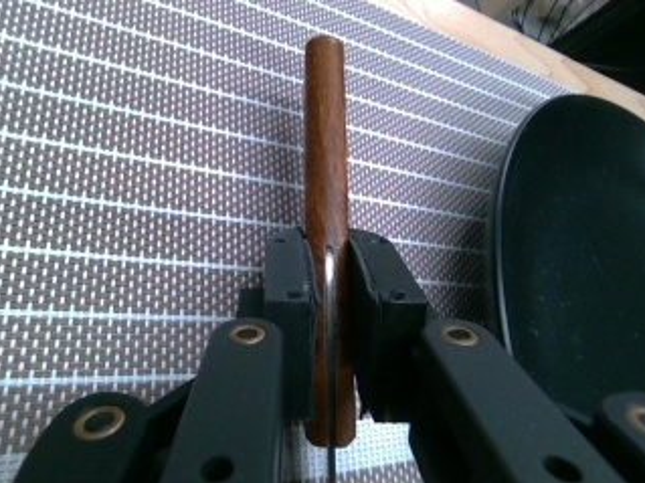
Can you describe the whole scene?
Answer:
A black gripper with brass-coloured rings at its joints has its two jaws closed around a slim brown wooden object. Beneath it is a greyish woven surface with white stripes, and a dark, smooth dish or pan sits on the right. A light wooden edge and some dark wires can be seen in the upper right corner.
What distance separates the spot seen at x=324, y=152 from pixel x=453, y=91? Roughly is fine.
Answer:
Around 0.11 m
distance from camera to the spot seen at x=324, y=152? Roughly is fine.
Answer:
Around 0.10 m
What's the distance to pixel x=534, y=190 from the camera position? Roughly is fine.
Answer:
Around 0.16 m
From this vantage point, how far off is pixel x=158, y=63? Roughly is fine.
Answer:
Around 0.11 m
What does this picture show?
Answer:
A black robotic gripper holds a brown wooden rod-like object over a woven, striped mat, with a dark dish to the right.
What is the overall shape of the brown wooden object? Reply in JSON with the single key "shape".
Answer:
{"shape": "long, thin rod"}
